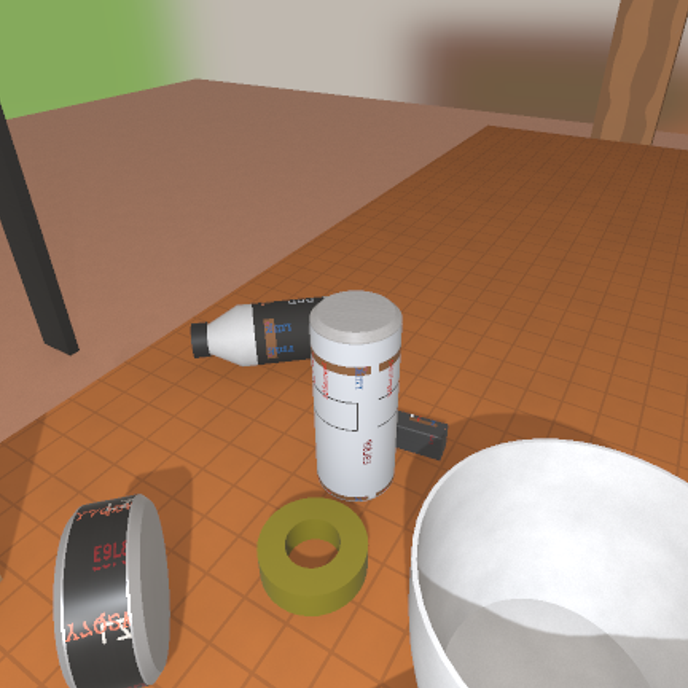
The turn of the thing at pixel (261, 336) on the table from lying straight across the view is 10 degrees.
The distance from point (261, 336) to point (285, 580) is 8.1 in.
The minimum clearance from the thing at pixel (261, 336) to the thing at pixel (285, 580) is 5.9 in.
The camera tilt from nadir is 55 degrees.
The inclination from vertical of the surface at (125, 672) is 4 degrees.
